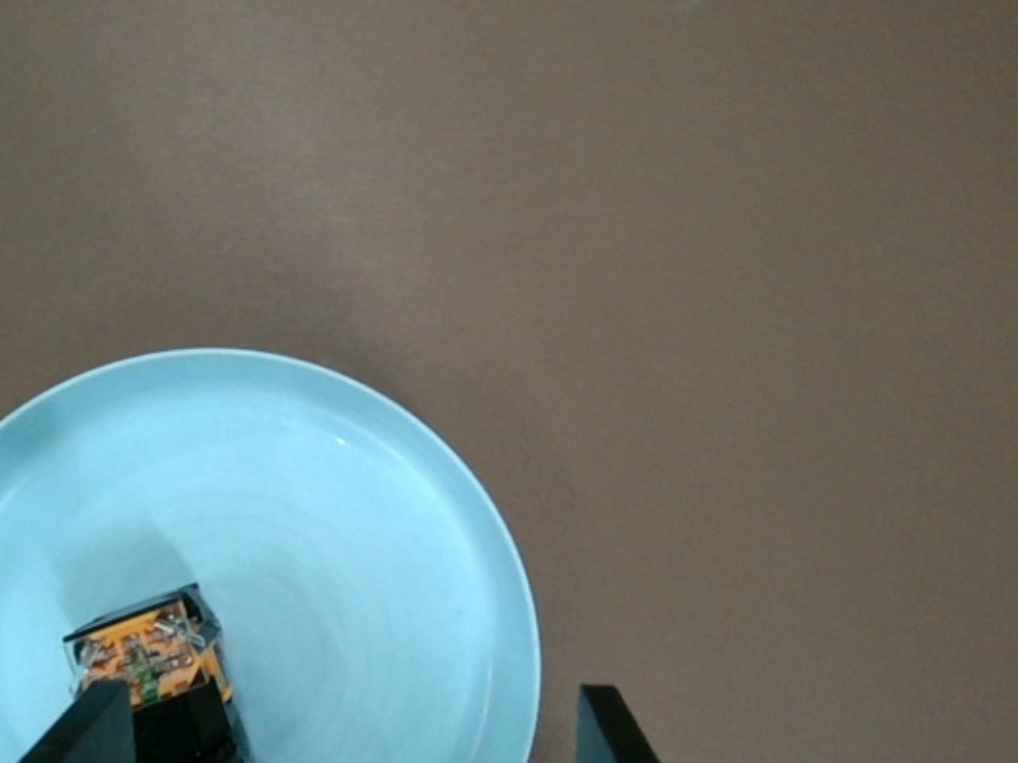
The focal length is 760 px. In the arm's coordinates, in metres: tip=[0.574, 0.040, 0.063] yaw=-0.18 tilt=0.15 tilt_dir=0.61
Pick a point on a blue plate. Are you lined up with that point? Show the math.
Blue plate: at (350, 553)
Going straight down, the gripper lands at: (345, 648)
Gap right in the picture: about 0.002 m
Gap up in the picture: about 0.030 m
Picture right, in the arm's axes = (cos(yaw), sin(yaw)) = (cos(-0.18), sin(-0.18)) = (0.984, -0.179)
Picture up, in the arm's axes = (-sin(yaw), cos(yaw)) = (0.179, 0.984)
Move = gap right * picture right + gap up * picture up = 0.002 * (0.984, -0.179) + 0.030 * (0.179, 0.984) = (0.007, 0.029) m
New position = tip + move = (0.574, 0.040) + (0.007, 0.029) = (0.581, 0.069) m
Length of the move = sqrt(0.007^2 + 0.029^2) = 0.030 m
Lined up (within 0.02 m)? 0.030 >= 0.02, so no
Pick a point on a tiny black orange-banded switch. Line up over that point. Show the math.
Tiny black orange-banded switch: at (158, 644)
Going straight down, the gripper lands at: (345, 648)
Gap right in the picture: about -0.050 m
Gap up in the picture: about 0.009 m
Picture right, in the arm's axes = (cos(yaw), sin(yaw)) = (cos(-0.18), sin(-0.18)) = (0.984, -0.179)
Picture up, in the arm's axes = (-sin(yaw), cos(yaw)) = (0.179, 0.984)
Move = gap right * picture right + gap up * picture up = -0.050 * (0.984, -0.179) + 0.009 * (0.179, 0.984) = (-0.048, 0.018) m
New position = tip + move = (0.574, 0.040) + (-0.048, 0.018) = (0.526, 0.058) m
Length of the move = sqrt((-0.048)^2 + 0.018^2) = 0.051 m
Lined up to begin with (within 0.02 m)? 0.051 >= 0.02, so no
